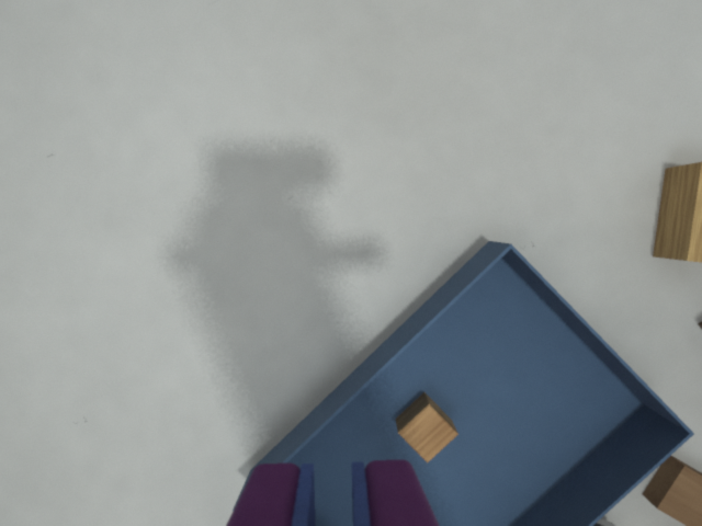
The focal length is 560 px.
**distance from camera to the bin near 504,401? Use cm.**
40.1 cm.

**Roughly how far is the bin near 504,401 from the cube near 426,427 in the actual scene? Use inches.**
2.6 in.

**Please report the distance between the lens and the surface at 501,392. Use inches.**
15.8 in.

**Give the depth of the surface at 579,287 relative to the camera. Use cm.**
39.7 cm.

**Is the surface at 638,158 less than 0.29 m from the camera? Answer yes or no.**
No.

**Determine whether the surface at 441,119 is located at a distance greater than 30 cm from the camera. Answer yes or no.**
Yes.

